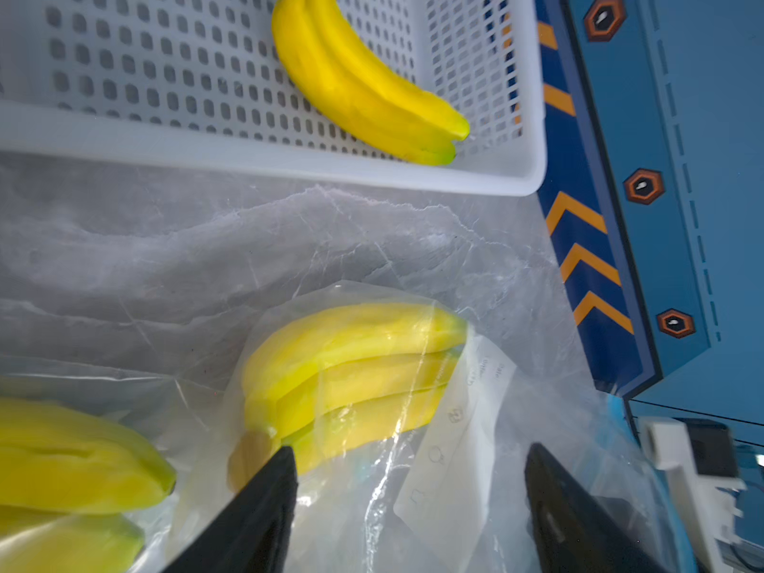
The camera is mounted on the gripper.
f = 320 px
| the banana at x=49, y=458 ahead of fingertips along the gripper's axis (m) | 0.03 |
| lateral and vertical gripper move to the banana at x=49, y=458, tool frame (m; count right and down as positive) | [-0.16, 0.04] |
